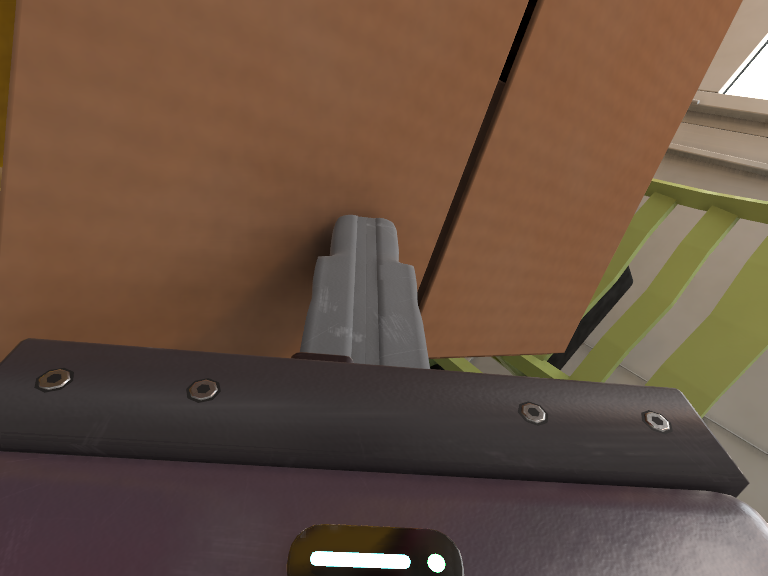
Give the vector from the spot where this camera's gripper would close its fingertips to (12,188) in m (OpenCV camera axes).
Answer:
(-0.077, -0.007, -0.056)

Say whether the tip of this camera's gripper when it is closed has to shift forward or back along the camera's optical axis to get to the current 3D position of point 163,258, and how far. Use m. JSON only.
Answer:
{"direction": "back", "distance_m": 0.030}

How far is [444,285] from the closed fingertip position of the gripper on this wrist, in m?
0.055

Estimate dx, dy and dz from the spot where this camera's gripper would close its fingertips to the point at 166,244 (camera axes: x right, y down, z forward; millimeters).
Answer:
(-54, 4, -32)

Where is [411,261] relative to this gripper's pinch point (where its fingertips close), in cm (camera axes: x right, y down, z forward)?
(1.8, 0.5, 2.4)

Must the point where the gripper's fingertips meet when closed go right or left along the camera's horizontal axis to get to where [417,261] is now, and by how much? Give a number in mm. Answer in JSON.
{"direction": "right", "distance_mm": 21}

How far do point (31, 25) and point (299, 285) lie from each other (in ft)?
0.311

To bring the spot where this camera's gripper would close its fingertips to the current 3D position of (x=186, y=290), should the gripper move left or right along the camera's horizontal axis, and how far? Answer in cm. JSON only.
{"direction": "left", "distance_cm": 5.2}

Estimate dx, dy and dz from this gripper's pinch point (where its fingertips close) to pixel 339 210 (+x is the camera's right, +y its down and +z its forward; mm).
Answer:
(-8, -10, -5)

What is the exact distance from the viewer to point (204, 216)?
0.134 m

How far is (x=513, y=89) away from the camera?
177 millimetres

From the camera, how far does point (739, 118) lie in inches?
62.59

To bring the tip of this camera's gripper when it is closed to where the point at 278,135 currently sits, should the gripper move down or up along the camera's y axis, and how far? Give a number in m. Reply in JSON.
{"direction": "up", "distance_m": 0.028}

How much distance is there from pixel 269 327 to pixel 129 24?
94 millimetres

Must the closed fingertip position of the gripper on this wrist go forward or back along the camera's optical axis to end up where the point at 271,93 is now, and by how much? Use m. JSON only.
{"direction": "back", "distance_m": 0.034}

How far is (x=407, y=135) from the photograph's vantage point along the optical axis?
6.29 inches

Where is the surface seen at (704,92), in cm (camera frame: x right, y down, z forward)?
(113.4, -69.2, 166.6)

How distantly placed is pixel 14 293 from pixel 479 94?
15.4 cm

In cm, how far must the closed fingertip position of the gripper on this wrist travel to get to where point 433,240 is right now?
3.7

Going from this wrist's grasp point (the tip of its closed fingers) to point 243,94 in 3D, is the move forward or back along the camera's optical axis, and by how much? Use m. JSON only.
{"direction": "back", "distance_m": 0.038}
